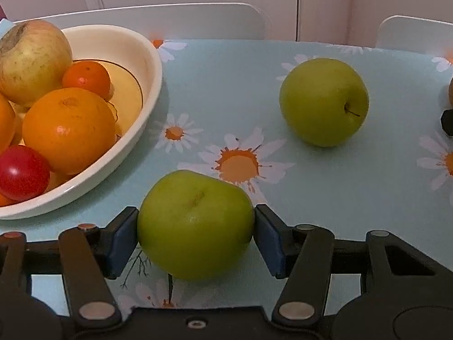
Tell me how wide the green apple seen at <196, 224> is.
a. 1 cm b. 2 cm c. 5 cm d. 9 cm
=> c. 5 cm
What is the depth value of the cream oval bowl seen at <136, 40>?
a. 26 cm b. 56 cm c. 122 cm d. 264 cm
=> a. 26 cm
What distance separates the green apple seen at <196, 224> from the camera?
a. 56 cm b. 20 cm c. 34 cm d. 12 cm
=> d. 12 cm
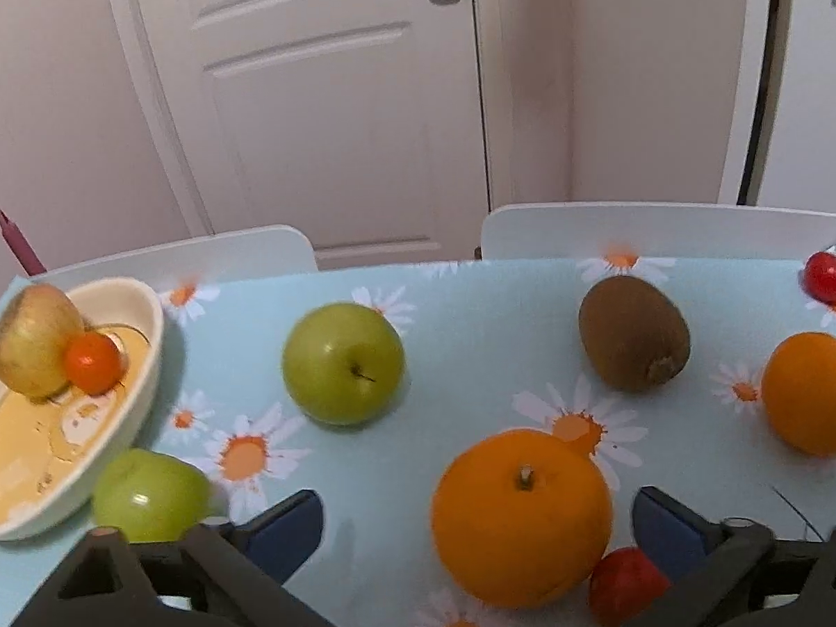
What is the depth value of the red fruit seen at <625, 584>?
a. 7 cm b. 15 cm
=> b. 15 cm
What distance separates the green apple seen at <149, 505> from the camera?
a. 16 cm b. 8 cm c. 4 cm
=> a. 16 cm
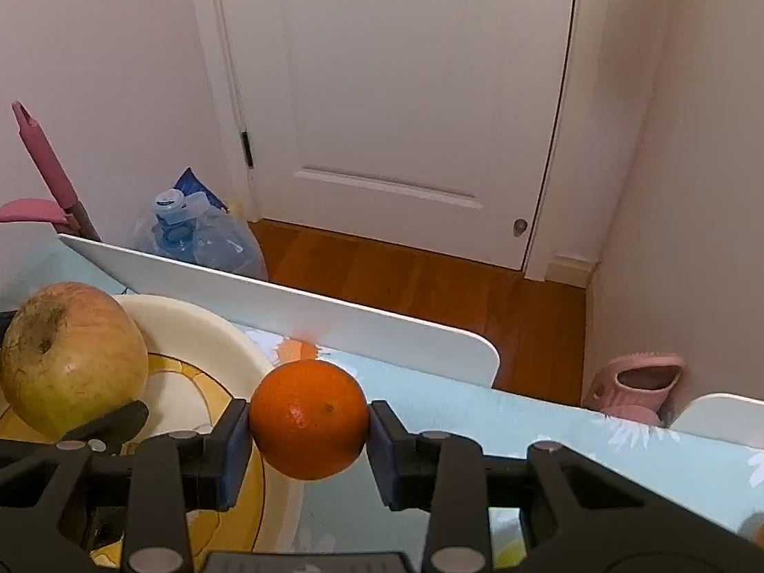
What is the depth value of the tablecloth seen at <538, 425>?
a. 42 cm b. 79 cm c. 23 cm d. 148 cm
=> c. 23 cm
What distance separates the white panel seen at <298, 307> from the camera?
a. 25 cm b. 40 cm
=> a. 25 cm
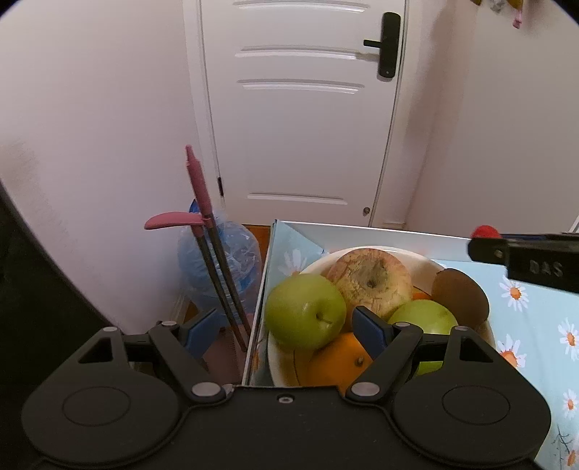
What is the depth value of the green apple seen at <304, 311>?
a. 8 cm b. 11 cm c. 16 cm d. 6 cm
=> c. 16 cm
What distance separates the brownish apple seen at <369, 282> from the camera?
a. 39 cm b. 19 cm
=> b. 19 cm
